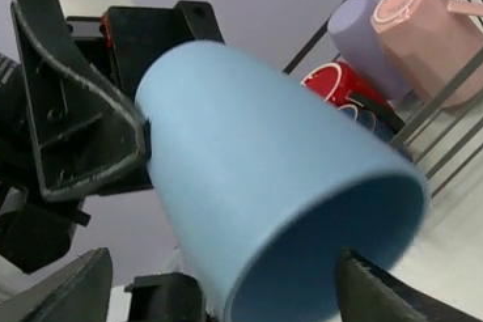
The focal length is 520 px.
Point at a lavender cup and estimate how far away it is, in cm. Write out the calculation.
Location: (361, 33)
Edges: (344, 1), (386, 98)
Size in the image = √((386 - 344)² + (98 - 1)²) = 106 px
Real size ≈ 11.6 cm
Distance from the camera = focal length · real size / size in the image = 520 · 11.6 / 106 = 56.9 cm
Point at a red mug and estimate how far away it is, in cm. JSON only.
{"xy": [339, 87], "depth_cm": 52.1}
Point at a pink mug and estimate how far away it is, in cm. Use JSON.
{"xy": [432, 20], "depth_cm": 45.1}
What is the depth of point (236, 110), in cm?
15.9
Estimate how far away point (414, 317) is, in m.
0.092
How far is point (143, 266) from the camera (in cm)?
81.9
